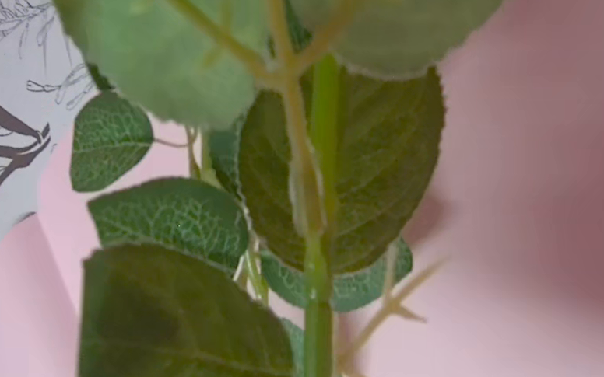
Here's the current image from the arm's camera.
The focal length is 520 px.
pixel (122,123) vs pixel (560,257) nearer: pixel (560,257)
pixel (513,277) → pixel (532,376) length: 2.3cm
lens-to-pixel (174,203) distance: 12.7cm
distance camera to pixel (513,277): 12.9cm
